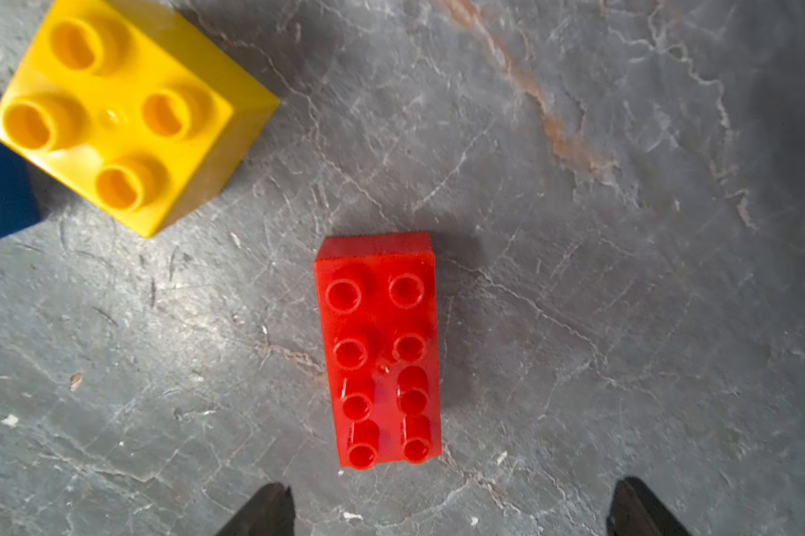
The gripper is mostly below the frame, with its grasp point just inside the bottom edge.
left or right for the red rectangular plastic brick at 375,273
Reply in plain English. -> The red rectangular plastic brick at 375,273 is positioned to the gripper's left.
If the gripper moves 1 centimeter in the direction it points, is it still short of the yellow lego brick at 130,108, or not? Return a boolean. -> true
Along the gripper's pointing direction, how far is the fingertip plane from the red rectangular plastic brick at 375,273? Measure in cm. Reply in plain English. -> The along-axis distance from the fingertips to the red rectangular plastic brick at 375,273 works out to 4.5 centimeters.
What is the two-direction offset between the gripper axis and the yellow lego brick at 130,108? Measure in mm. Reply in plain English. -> Aligning the claw with the yellow lego brick at 130,108 in the end effector's frame takes 59 millimeters to the left and 75 millimeters up.
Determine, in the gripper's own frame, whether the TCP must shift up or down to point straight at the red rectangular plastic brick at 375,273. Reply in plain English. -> In the gripper's frame, pointing straight at the red rectangular plastic brick at 375,273 requires the gripper to move up.
